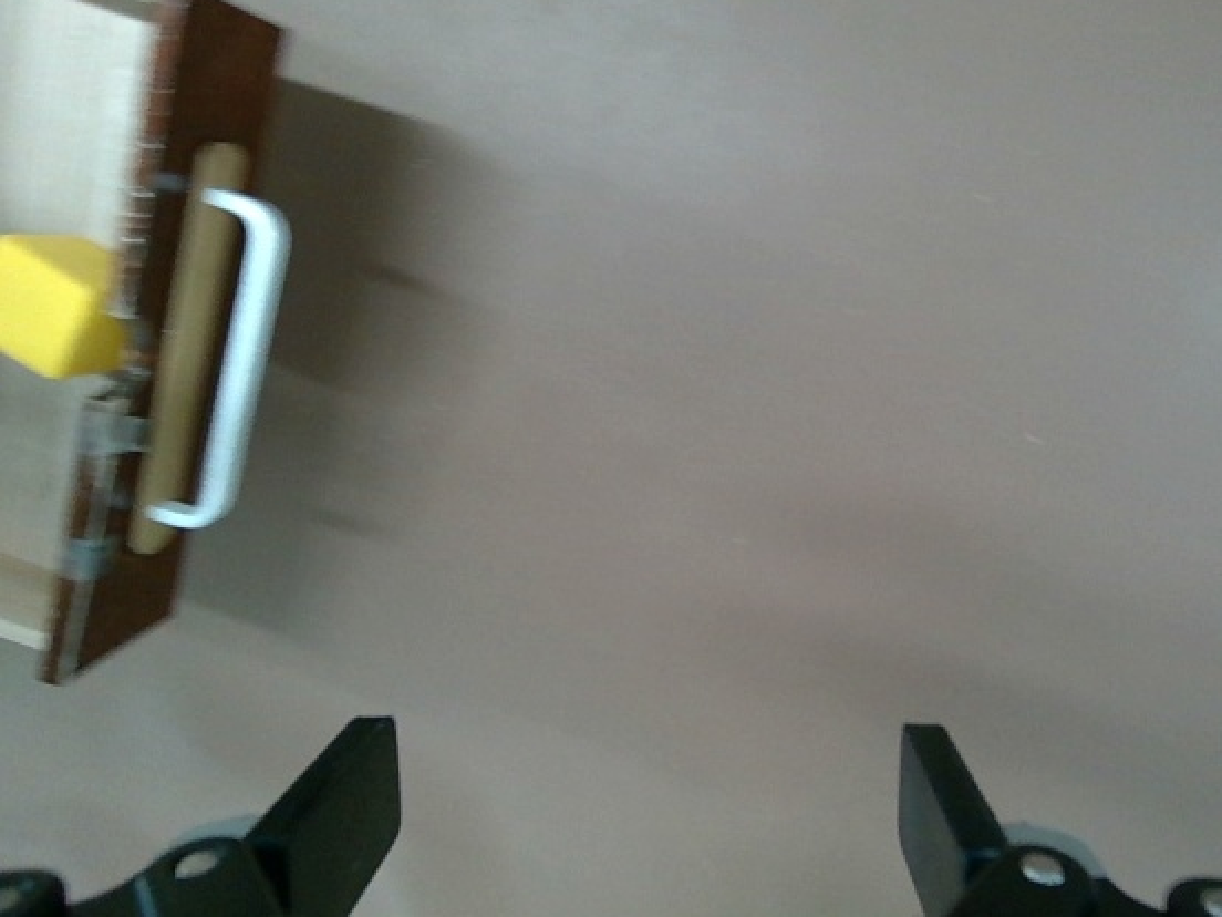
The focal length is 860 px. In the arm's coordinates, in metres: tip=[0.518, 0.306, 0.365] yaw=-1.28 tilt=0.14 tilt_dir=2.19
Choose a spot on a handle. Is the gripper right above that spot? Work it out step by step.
Handle: at (224, 377)
Spot straight below the gripper: (767, 434)
Error right in the image ≈ -0.248 m
Error up in the image ≈ 0.048 m
Image right, in the arm's axes = (cos(yaw), sin(yaw)) = (cos(-1.28), sin(-1.28)) = (0.287, -0.958)
Image up, in the arm's axes = (-sin(yaw), cos(yaw)) = (0.958, 0.287)
Move = error right × image right + error up × image up = -0.248 × (0.287, -0.958) + 0.048 × (0.958, 0.287) = (-0.025, 0.251) m
New position = tip + move = (0.518, 0.306) + (-0.025, 0.251) = (0.493, 0.557) m
Distance to move = √((-0.025)² + 0.251²) = 0.252 m
Lined up (within 0.02 m)? 0.252 ≥ 0.02, so no
